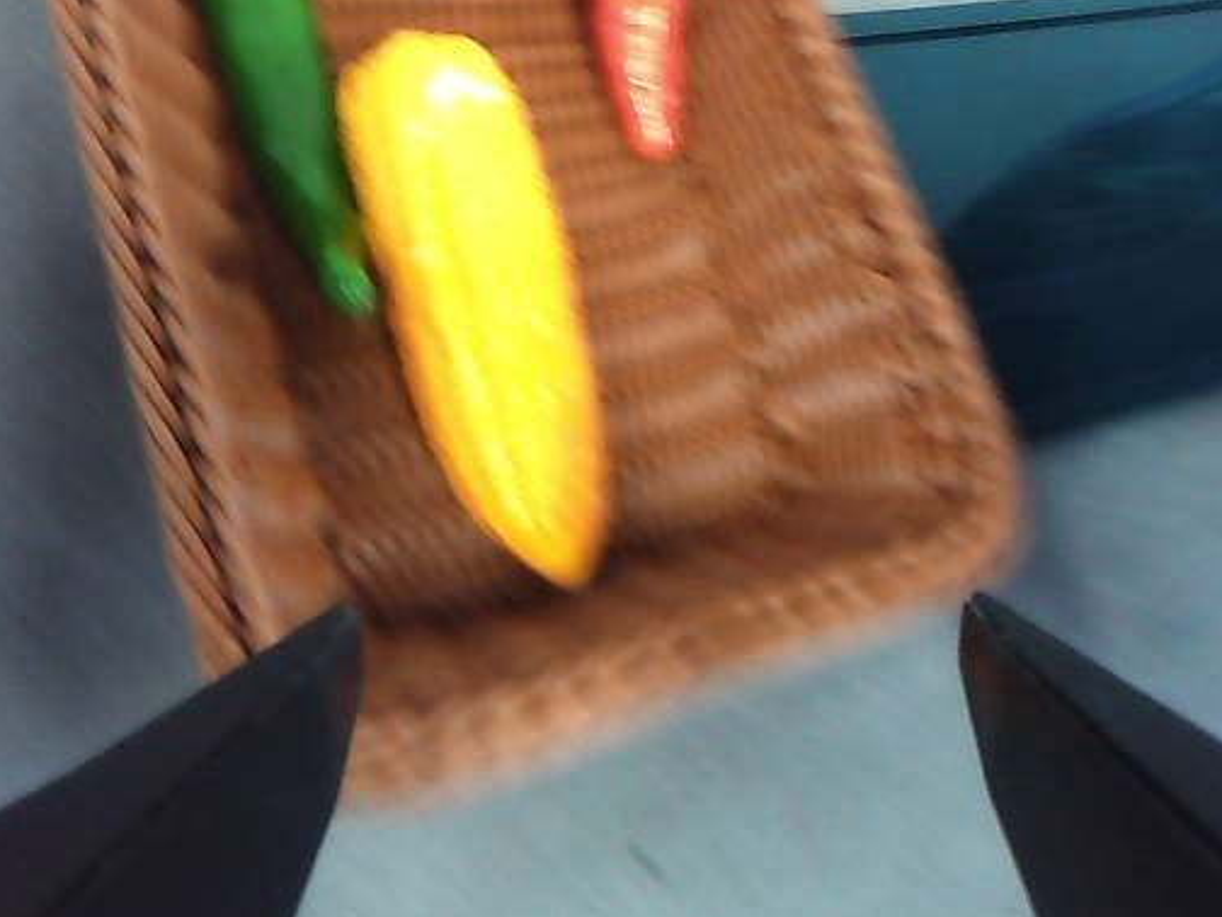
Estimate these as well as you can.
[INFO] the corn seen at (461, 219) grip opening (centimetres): 4.5
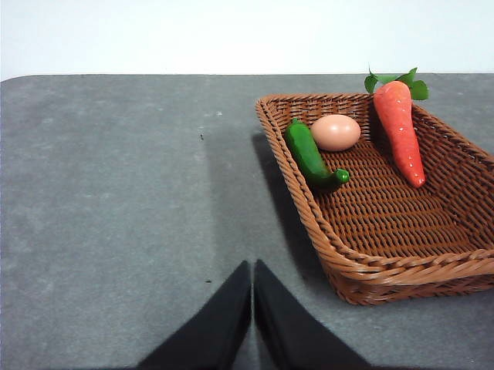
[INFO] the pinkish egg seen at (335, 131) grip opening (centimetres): 5.7
